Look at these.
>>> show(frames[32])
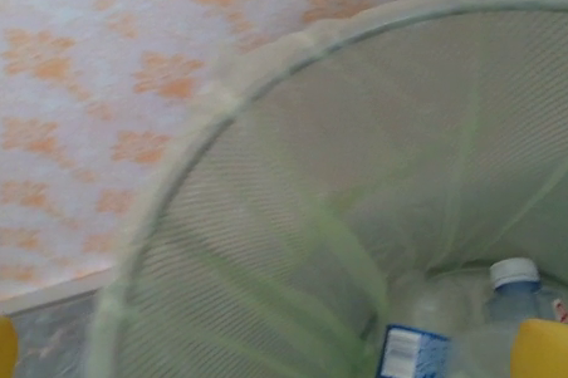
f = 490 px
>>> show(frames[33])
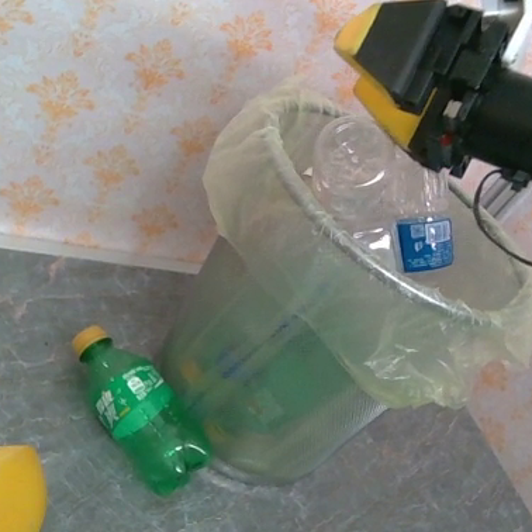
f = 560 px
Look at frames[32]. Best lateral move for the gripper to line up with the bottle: right.
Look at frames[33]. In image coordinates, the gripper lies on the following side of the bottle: right.
